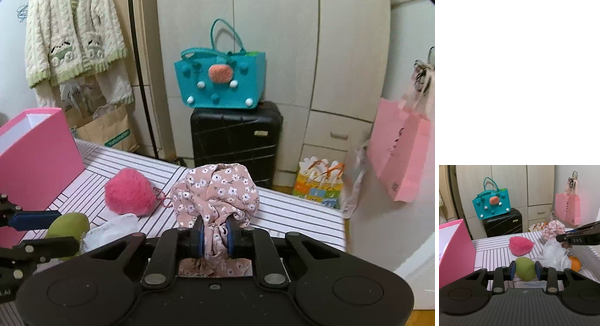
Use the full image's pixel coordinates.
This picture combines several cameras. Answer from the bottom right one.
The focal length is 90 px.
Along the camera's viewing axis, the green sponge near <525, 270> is 14.4 centimetres out.
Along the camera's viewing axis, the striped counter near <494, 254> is 25.1 centimetres out.
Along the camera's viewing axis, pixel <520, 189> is 82.5 centimetres out.
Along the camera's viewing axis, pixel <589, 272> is 18.0 centimetres out.
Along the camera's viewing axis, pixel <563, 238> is 17.6 centimetres out.
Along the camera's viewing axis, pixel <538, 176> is 76.9 centimetres out.
